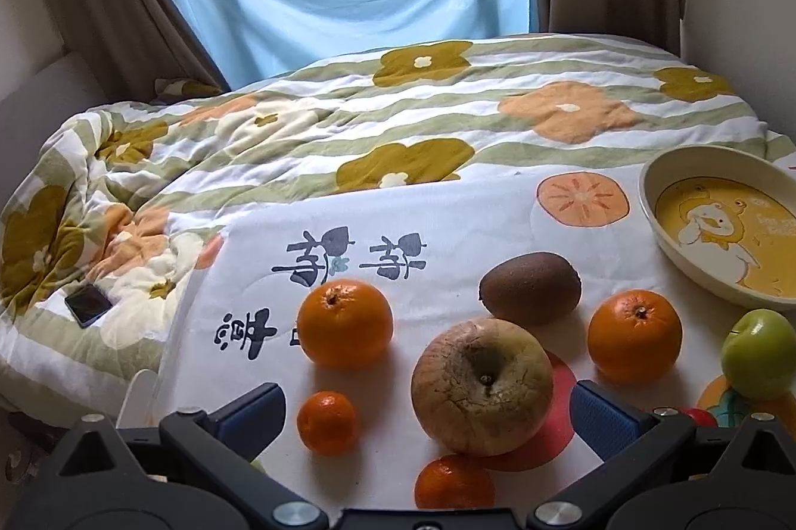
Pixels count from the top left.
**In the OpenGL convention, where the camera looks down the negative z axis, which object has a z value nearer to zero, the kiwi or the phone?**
The kiwi

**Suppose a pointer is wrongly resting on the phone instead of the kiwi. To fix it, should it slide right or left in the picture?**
Right

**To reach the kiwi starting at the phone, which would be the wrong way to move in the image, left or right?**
Left

